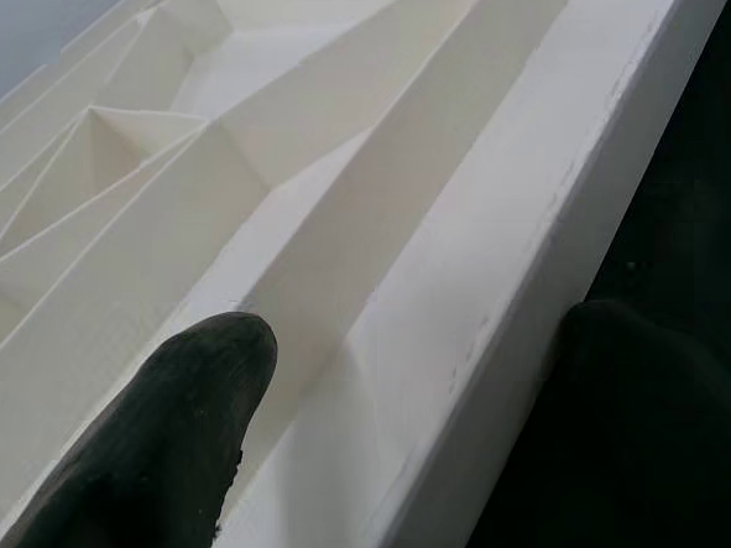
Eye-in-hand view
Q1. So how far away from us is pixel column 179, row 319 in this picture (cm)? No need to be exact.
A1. 16 centimeters

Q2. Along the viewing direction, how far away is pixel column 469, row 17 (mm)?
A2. 138 millimeters

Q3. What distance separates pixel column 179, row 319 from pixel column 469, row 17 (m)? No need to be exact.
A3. 0.12 meters

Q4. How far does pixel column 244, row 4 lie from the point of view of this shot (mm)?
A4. 268 millimeters

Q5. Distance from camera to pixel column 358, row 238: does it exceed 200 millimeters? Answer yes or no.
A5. no

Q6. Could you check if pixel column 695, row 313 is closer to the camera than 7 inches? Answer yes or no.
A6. yes

